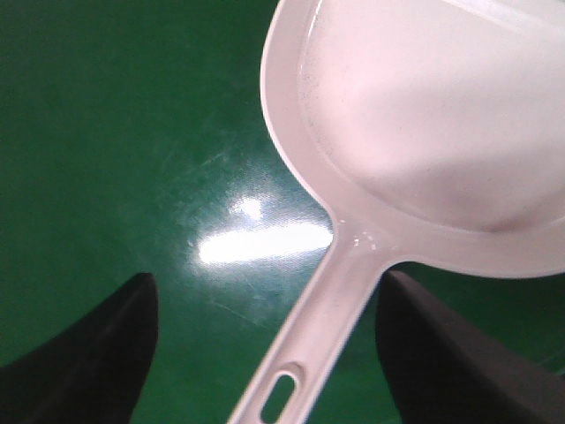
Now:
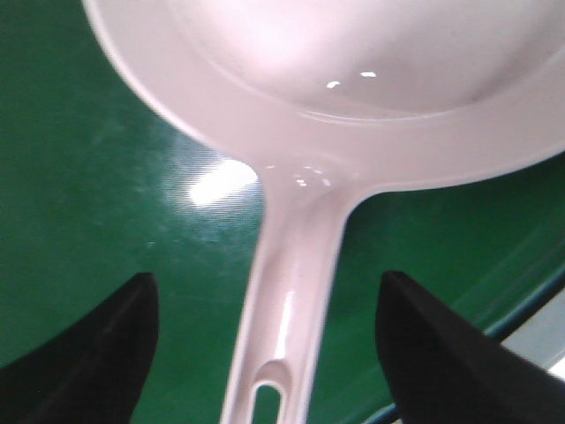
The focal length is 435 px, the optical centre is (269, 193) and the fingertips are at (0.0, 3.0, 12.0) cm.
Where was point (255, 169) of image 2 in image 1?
[334, 220]
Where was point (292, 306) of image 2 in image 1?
[322, 327]
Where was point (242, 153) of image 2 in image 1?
[328, 205]
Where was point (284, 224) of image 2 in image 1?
[339, 264]
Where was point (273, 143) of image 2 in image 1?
[348, 210]
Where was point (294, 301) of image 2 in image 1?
[325, 323]
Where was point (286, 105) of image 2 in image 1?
[361, 190]
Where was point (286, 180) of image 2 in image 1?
[347, 236]
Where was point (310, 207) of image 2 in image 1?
[360, 260]
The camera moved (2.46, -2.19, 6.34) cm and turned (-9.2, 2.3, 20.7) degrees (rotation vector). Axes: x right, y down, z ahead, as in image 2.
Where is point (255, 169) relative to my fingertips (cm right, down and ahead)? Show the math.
Match in image 1: (334, 220)
Lens distortion: small
Corrected for the turn = (334, 220) rotated by (9.2, -2.3, -20.7) degrees = (310, 130)
Parallax in x = 310 - 255 = 55 px
Pixels from centre = 310 - 269 = 41 px
Depth = (focal length * move right - pixels from centre * move ahead) / parallax = (435 * 2.46 - 41 * 6.34) / 55 = (1070.1 - 259.94) / 55 = 810.16 / 55 = 14.7 cm
Right of the camera = (x - centre x) * depth / focal length = (255 - 269) * 14.7 / 435 = -0.5 cm
Down from the camera = (y - centre y) * depth / focal length = (169 - 193) * 14.7 / 435 = -0.8 cm
Offset = (right, down, depth) - fingertips = (-0.5, -0.8, 14.7) - (0.0, 3.0, 12.0) = (-0.5, -3.8, 2.7) cm
If I closed now, would that point be between the fingertips? no
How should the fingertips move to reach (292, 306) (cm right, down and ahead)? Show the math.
Match in image 1: (322, 327)
Lens distortion: small
Corrected for the turn = (322, 327) rotated by (9.2, -2.3, -20.7) degrees = (333, 231)
Parallax in y = 231 - 306 = -75 px
Pixels from centre = 231 - 193 = 38 px
Depth = (focal length * move down - pixels from centre * move ahead) / parallax = (435 * (-2.19) - 38 * 6.34) / (-75) = (-952.65 - 240.92) / (-75) = -1193.57 / (-75) = 15.9 cm
Right of the camera = (x - centre x) * depth / focal length = (292 - 269) * 15.9 / 435 = 0.8 cm
Down from the camera = (y - centre y) * depth / focal length = (306 - 193) * 15.9 / 435 = 4.1 cm
Offset = (right, down, depth) - fingertips = (0.8, 4.1, 15.9) - (0.0, 3.0, 12.0) = (0.8, 1.1, 3.9) cm
If I closed now, would that point be between the fingertips? no
